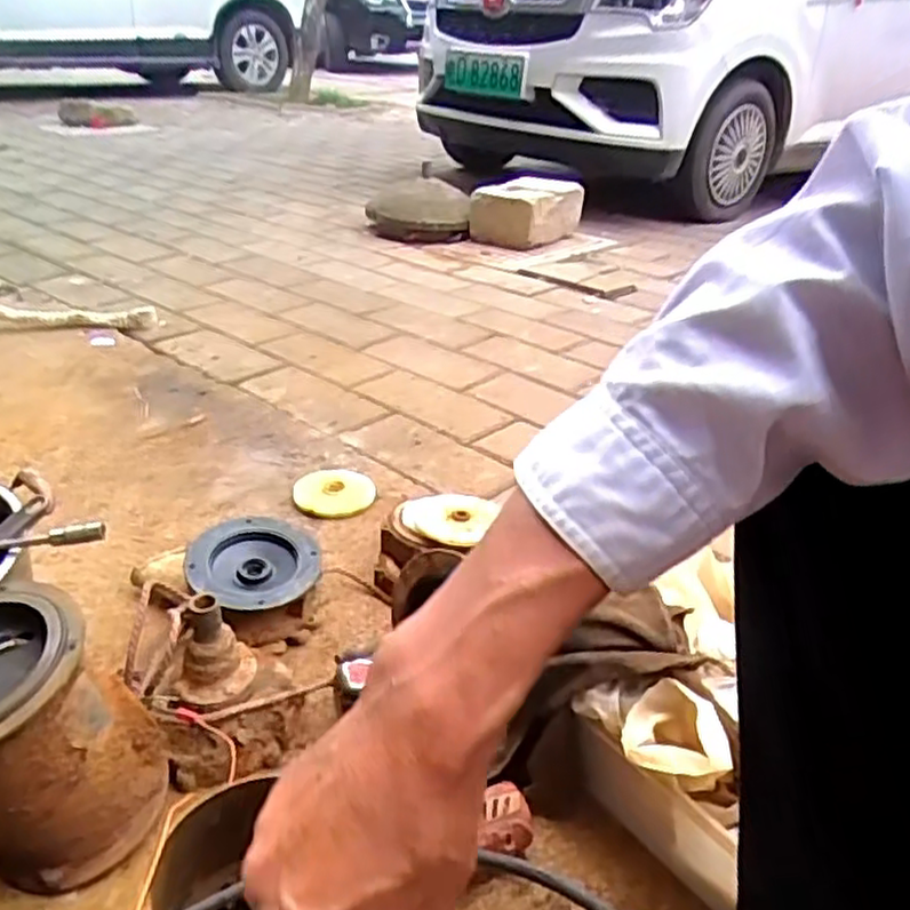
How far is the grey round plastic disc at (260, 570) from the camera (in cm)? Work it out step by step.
Edge pixels: (183, 566), (321, 566)
Actual size ≈ 15.9 cm
Size in pixels = 321 - 183 = 138 px
Focal length ≈ 790 px
Distance = focal length × actual size / size in pixels = 790 × 15.9 / 138 = 91.0 cm
